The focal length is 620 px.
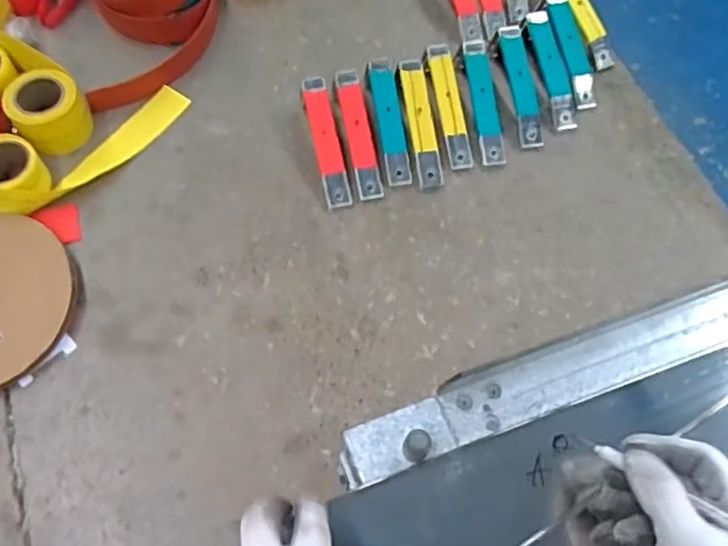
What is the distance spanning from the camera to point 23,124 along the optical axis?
1.551 m

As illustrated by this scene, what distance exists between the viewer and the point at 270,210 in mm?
1597

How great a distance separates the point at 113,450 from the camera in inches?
49.95

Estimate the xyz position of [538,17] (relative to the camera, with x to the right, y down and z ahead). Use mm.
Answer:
(516, -756, 1854)

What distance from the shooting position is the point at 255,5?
6.354 ft

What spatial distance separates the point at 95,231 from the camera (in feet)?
4.902

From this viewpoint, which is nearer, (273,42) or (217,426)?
(217,426)

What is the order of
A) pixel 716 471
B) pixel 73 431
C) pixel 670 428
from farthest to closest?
1. pixel 73 431
2. pixel 670 428
3. pixel 716 471

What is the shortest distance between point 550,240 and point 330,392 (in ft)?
2.314

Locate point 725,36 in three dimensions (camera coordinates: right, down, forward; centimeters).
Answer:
(118.9, -77.7, 208.4)

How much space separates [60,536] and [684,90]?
2.073 m

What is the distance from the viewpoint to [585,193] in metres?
1.706

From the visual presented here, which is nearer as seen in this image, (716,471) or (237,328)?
(716,471)

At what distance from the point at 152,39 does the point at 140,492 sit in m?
1.391

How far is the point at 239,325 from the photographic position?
4.762ft

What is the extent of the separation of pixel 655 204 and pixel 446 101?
62.3cm

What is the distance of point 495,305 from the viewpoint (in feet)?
4.960

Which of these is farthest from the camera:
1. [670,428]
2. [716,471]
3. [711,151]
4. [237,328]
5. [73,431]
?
[711,151]

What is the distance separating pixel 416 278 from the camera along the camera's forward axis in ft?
5.066

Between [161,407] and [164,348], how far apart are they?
0.137 meters

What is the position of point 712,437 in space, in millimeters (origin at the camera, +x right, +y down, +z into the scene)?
(267, 126, 485)

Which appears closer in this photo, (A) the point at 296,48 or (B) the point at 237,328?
(B) the point at 237,328

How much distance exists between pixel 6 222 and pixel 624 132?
1664 mm
